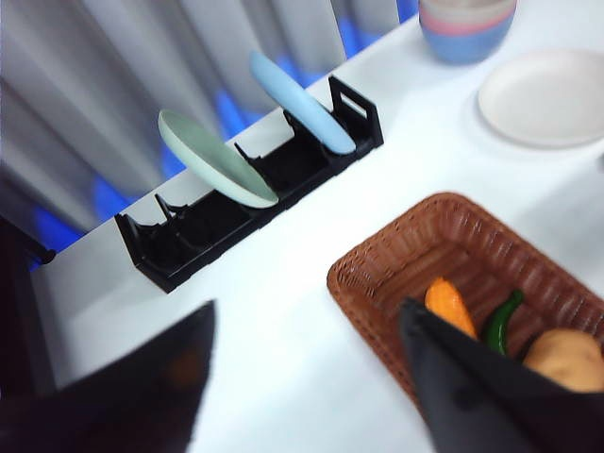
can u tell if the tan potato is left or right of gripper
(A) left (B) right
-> B
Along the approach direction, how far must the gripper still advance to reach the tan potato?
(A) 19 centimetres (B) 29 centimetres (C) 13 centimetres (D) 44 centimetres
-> A
